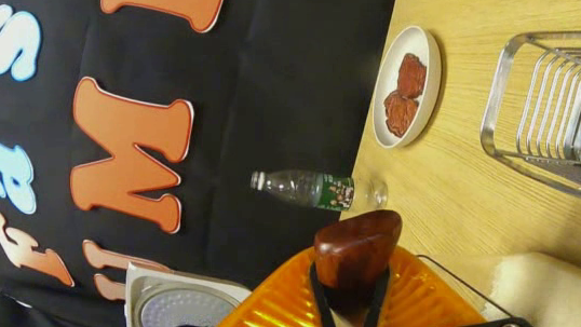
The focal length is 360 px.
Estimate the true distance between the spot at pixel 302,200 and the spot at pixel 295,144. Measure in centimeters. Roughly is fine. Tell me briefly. Roughly 24 cm in a straight line.
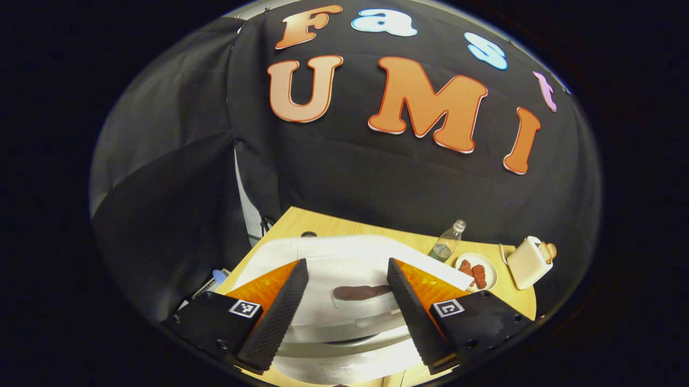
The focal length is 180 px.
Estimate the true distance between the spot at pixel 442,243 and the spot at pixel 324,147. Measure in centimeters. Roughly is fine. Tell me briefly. Roughly 49 cm in a straight line.
